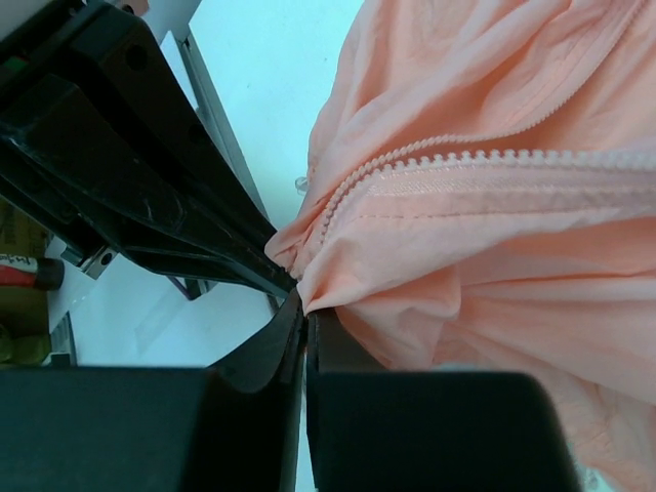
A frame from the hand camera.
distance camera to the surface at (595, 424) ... 19 cm
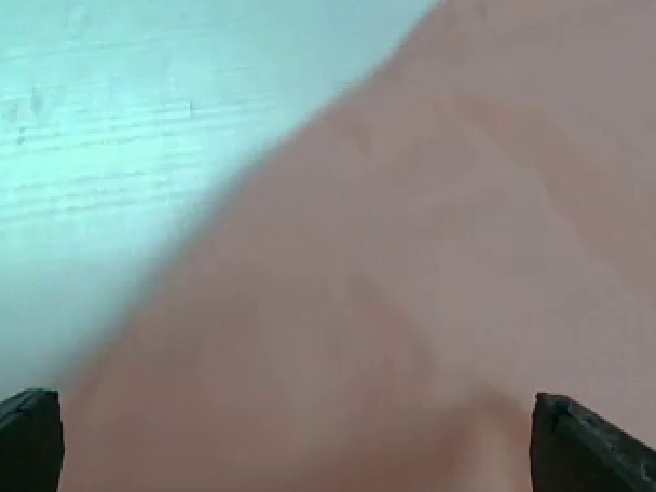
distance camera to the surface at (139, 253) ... 25 cm
